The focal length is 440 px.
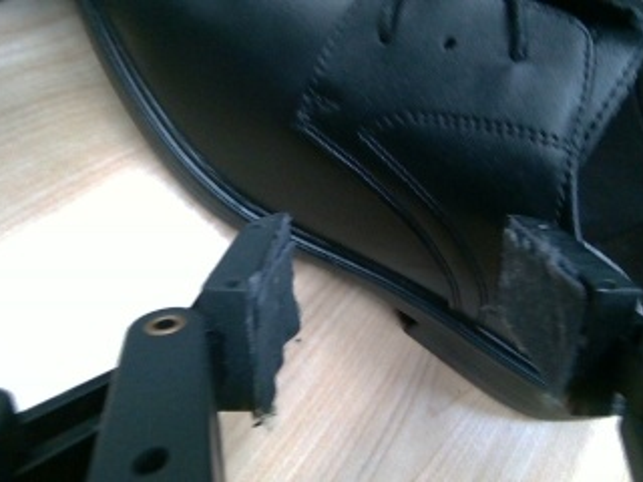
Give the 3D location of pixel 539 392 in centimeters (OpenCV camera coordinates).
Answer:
(7.9, 5.5, 15.2)

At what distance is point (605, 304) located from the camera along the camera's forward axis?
6.7cm

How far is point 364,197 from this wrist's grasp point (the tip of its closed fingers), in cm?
2.2

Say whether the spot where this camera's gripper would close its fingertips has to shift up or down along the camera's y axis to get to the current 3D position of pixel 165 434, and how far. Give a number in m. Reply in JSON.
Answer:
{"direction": "down", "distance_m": 0.020}

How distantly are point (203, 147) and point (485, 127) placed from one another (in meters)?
0.096

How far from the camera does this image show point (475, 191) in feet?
0.352

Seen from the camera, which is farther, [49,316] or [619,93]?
[49,316]

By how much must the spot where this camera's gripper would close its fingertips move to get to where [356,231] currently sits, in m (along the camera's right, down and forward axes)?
(-0.007, -0.005, 0.027)

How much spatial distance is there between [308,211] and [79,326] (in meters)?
0.081

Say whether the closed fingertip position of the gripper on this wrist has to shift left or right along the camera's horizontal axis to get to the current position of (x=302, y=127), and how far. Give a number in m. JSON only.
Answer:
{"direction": "left", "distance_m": 0.024}

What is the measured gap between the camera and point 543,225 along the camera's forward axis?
86mm

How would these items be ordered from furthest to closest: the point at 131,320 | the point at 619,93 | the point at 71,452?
the point at 131,320 → the point at 619,93 → the point at 71,452

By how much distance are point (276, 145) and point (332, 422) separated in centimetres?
9.6

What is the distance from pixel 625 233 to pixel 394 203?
103 millimetres

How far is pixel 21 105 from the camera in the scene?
162 millimetres

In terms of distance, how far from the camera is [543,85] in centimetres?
10.0

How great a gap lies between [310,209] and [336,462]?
8.7cm

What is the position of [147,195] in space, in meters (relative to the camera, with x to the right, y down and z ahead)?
(-0.063, -0.016, 0.163)

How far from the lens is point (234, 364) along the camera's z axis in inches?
2.97

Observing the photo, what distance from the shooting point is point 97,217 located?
15.6cm

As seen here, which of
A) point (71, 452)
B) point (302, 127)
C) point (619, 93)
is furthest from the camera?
point (302, 127)

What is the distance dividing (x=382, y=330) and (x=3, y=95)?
0.162m

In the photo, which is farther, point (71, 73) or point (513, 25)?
point (71, 73)

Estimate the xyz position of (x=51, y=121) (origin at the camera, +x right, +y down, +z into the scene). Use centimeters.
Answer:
(-9.7, -4.3, 16.3)

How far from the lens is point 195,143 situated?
6.14 inches

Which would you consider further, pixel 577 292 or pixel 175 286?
pixel 175 286

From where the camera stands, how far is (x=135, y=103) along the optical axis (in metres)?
0.161
